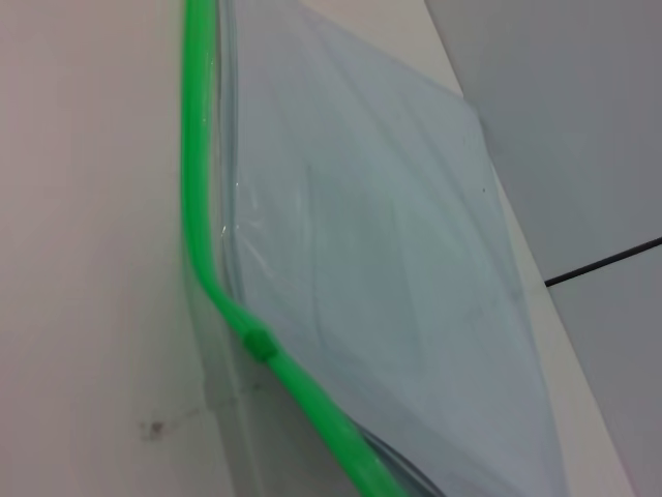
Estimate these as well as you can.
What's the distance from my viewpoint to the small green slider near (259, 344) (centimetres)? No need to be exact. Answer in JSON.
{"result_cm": 24}
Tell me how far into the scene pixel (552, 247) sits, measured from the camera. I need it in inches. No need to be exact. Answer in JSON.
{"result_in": 16}
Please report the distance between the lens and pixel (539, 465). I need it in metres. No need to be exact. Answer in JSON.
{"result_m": 0.34}
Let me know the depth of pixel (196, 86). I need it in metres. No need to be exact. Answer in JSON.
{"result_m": 0.27}
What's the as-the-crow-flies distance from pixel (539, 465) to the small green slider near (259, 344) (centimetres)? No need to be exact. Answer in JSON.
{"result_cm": 18}
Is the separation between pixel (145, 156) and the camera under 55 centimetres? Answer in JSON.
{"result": true}
